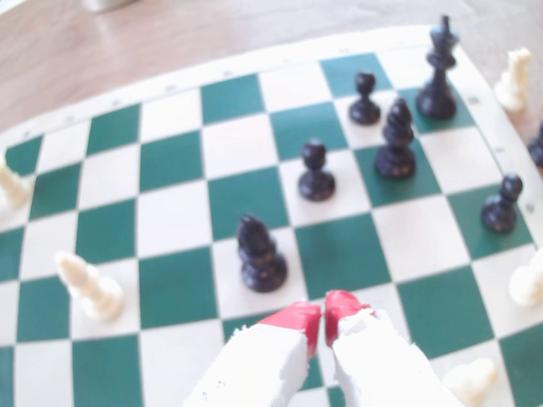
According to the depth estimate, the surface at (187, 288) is 20 centimetres from the camera.
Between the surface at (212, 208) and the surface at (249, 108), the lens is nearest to the surface at (212, 208).
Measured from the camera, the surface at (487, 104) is 24 centimetres away.
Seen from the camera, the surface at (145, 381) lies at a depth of 17 centimetres.
